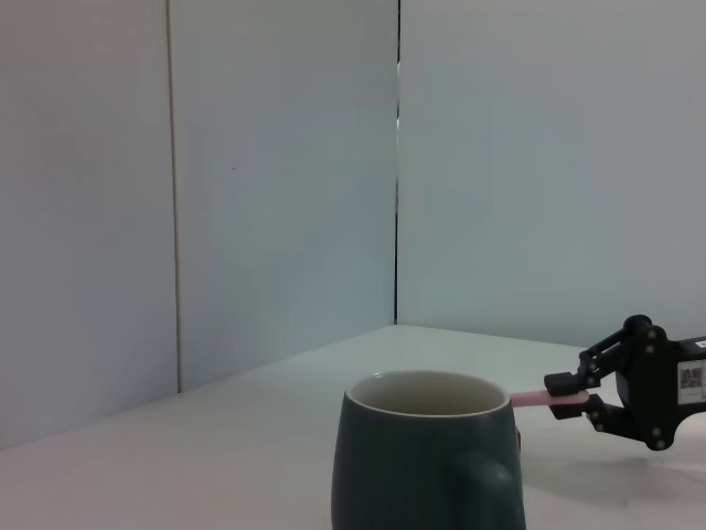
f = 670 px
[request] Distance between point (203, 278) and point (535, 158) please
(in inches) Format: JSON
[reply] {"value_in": 18.2}
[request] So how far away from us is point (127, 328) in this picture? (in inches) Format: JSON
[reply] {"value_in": 22.7}
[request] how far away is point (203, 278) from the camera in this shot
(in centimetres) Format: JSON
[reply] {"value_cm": 64.6}
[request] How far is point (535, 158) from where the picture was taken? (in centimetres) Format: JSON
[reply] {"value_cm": 86.3}
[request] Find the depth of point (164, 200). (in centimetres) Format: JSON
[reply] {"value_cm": 60.0}
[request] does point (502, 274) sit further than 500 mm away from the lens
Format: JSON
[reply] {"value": true}
